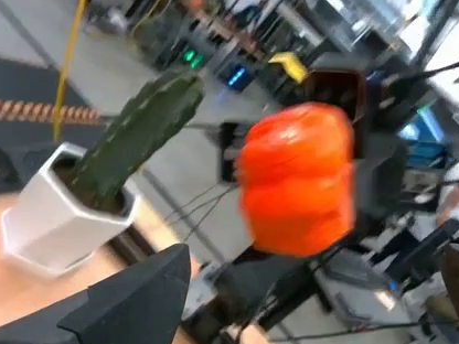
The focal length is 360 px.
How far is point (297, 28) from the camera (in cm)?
502.4
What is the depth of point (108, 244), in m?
0.626
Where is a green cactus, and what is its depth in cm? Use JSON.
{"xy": [158, 110], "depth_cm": 41.5}
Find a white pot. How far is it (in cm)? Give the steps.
Location: (54, 230)
Edge pixels: (26, 187), (98, 246)
Apparent size = √((98 − 26)² + (246 − 187)²) = 93 px
True size ≈ 11.5 cm
Depth = focal length × true size ÷ apparent size = 360 × 11.5 ÷ 93 = 44.5 cm
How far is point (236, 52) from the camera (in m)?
5.217
